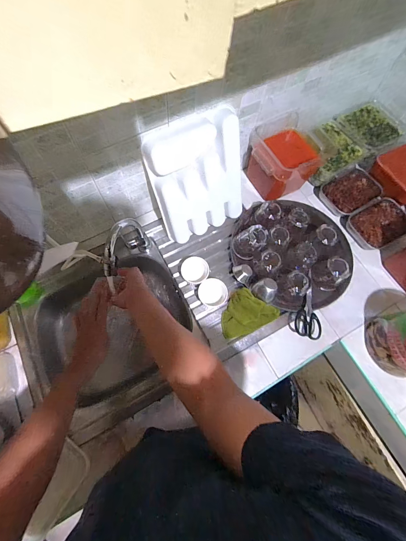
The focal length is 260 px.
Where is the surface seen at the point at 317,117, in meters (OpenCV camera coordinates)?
(0.359, -0.490, 0.822)

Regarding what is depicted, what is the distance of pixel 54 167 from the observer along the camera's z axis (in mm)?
491

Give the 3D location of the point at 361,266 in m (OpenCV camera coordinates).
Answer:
(0.455, -0.015, 0.791)

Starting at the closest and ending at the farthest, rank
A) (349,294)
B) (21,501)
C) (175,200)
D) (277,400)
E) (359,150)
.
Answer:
(21,501) < (175,200) < (349,294) < (359,150) < (277,400)

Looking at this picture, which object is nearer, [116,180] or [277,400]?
[116,180]

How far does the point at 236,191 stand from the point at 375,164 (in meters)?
0.491

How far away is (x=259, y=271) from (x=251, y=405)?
1.369 feet

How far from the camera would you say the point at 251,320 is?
71.0cm

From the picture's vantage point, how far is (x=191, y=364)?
45.6cm

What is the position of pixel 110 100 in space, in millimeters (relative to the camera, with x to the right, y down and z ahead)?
(-59, -108, 153)

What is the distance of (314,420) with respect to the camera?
1.124m

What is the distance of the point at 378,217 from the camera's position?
0.813m

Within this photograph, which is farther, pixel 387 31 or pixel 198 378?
pixel 387 31

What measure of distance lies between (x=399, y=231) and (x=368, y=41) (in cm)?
52.3

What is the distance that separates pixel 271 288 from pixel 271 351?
0.534 feet

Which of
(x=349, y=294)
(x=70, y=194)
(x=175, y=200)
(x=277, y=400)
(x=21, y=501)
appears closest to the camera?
(x=21, y=501)

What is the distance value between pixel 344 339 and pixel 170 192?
1.969 ft

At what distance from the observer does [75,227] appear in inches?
26.60

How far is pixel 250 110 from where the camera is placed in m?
0.647

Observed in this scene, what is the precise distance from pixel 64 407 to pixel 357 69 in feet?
3.623

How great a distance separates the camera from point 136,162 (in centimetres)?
58.4

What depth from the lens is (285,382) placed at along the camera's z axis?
1.214 meters

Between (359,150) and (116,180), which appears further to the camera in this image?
(359,150)
